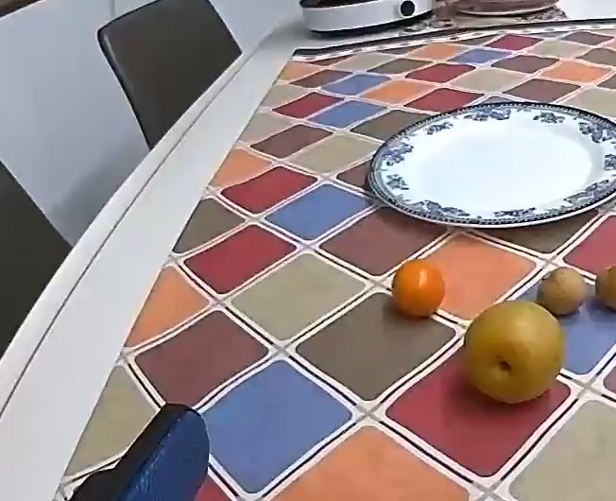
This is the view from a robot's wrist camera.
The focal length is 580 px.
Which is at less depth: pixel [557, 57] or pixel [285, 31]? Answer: pixel [557, 57]
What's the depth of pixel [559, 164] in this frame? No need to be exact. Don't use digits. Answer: forty-three centimetres
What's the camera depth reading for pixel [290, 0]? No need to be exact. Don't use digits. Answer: two hundred nine centimetres
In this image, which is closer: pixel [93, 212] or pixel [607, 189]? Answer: pixel [607, 189]
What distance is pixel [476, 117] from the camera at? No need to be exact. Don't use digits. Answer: fifty-three centimetres
